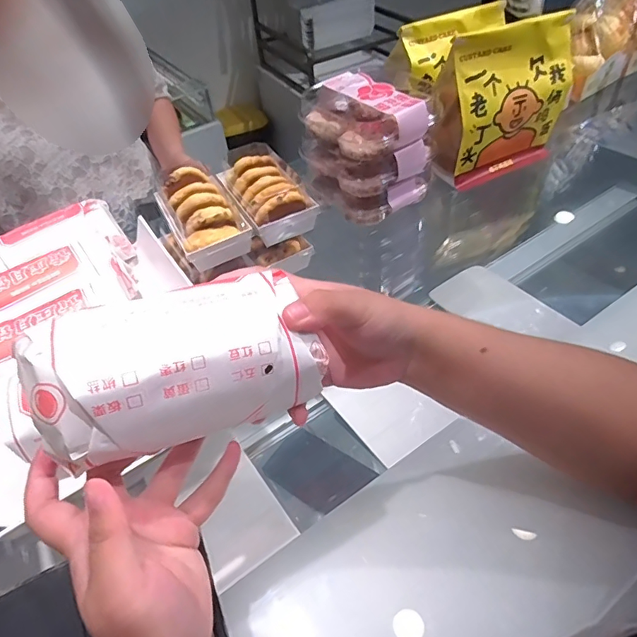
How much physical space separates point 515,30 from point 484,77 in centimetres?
6.1

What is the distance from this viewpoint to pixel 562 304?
4.550 ft

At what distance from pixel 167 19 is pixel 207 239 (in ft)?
6.76

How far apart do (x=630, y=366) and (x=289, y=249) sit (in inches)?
14.61

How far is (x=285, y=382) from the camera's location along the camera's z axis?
26.5cm

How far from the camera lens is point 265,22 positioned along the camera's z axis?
1.98m

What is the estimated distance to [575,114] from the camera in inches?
33.84

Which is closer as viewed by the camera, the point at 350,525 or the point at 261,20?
the point at 350,525

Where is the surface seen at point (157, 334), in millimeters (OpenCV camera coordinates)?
(-82, 8, 239)

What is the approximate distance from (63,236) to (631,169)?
1.11 m

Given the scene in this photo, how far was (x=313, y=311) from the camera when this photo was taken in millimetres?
267

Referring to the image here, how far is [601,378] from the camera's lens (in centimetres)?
33.1

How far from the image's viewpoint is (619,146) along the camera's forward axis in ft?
3.34

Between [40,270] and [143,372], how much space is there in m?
0.36

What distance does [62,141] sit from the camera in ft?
2.43

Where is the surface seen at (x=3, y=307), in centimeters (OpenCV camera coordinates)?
(-32.1, -1.1, 48.3)

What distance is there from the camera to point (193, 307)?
0.26 m

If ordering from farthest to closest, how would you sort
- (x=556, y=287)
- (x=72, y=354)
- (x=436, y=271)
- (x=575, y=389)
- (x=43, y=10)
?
(x=556, y=287) > (x=436, y=271) > (x=43, y=10) > (x=575, y=389) > (x=72, y=354)

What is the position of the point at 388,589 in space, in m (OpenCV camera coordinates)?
(0.052, 0.201, 0.350)

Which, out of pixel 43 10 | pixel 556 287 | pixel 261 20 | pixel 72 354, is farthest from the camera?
pixel 261 20

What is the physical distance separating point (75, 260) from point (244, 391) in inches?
13.87

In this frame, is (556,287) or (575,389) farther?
(556,287)

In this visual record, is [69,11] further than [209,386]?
Yes
